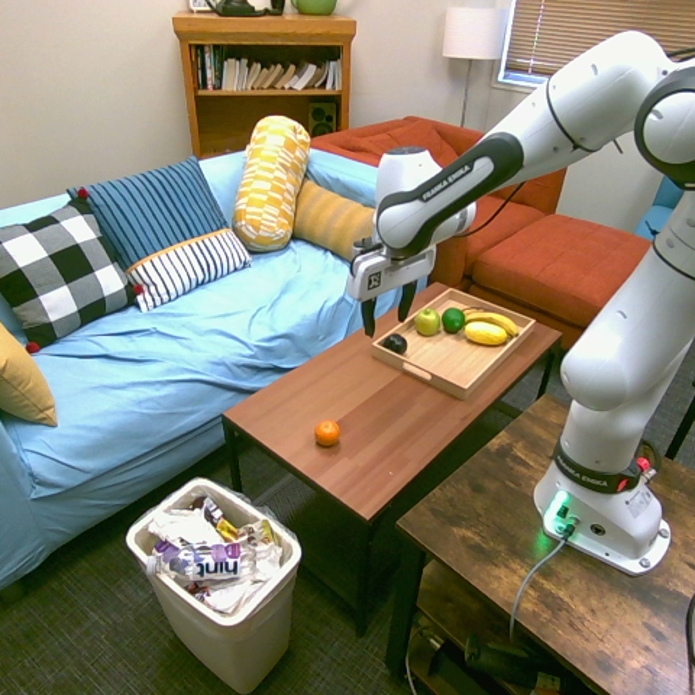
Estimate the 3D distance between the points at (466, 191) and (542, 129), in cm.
11.9
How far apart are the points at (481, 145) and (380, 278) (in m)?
0.336
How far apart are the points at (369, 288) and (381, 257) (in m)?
0.060
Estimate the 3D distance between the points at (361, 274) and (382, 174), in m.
0.170
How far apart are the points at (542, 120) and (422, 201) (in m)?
0.188
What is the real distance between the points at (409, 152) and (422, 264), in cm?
23.6
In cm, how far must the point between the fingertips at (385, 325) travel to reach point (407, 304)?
5.9
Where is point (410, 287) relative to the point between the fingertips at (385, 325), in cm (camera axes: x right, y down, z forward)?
4.6, -7.3, -2.5
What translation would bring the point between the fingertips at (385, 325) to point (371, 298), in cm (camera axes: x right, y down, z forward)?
-3.4, -4.5, -8.7
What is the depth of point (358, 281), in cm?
100.7
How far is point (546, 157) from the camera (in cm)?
73.9
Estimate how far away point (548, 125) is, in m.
0.717
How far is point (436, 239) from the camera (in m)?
0.888
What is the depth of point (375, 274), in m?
1.027
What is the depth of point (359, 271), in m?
1.000
